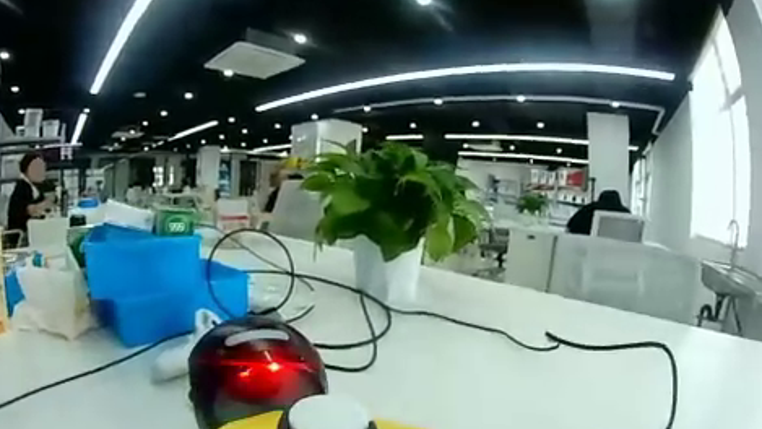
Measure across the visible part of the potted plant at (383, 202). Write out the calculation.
True size ≈ 27.1 cm
Edges: (333, 153), (439, 258)
Size in the image = sqrt((439 - 333)^2 + (258 - 153)^2) = 149 px
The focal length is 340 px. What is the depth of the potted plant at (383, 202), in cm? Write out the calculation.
Depth = focal length * true size / size in the image = 340 * 27.1 / 149 = 61.8 cm
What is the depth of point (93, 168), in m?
5.185
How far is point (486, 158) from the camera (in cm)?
466.0
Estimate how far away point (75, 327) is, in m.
0.394
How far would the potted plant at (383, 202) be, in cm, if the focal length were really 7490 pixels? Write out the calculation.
Depth = focal length * true size / size in the image = 7490 * 27.1 / 149 = 1362.3 cm
